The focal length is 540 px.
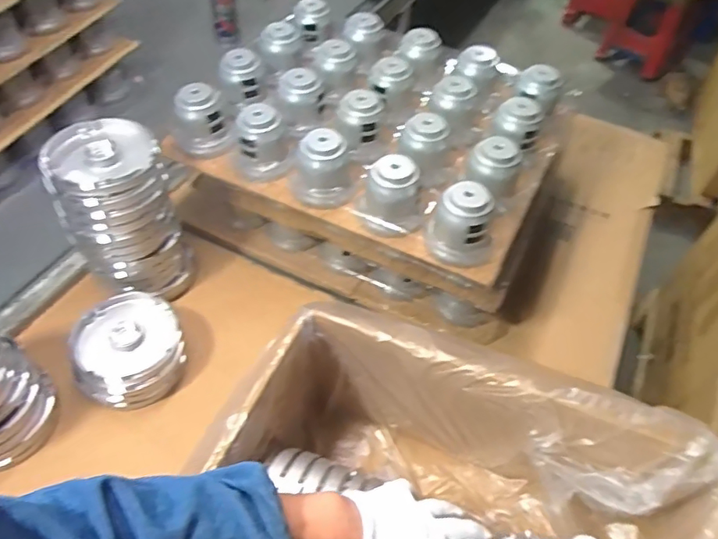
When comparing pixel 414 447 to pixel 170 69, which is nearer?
pixel 414 447

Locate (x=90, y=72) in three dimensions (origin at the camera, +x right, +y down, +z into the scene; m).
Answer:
(-0.531, -0.391, 1.064)

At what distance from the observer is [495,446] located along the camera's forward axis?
62.3 cm

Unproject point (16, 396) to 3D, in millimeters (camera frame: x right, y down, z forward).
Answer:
(-412, 153, 646)

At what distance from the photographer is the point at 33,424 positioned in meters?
0.688

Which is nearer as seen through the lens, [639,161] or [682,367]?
[639,161]

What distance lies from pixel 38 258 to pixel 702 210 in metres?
2.239

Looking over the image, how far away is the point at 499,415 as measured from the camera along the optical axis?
1.895ft

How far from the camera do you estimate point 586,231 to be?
0.990 meters

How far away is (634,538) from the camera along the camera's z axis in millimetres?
606

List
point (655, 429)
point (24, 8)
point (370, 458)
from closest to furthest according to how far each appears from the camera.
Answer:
point (655, 429)
point (370, 458)
point (24, 8)

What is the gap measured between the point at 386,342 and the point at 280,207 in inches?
13.90

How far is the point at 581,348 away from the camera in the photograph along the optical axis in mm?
816

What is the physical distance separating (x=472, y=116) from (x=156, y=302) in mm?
550

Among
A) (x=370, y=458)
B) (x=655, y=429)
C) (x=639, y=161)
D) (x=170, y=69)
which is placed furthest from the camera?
(x=170, y=69)

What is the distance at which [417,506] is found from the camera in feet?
1.680

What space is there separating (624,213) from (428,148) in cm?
48.7

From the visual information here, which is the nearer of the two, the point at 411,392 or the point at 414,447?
the point at 411,392

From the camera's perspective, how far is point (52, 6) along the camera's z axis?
37.28 inches

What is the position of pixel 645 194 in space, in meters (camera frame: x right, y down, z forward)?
(0.547, -0.143, 1.027)

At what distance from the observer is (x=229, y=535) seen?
40.4 centimetres

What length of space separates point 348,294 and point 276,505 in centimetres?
48.9

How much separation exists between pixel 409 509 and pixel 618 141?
3.147 ft
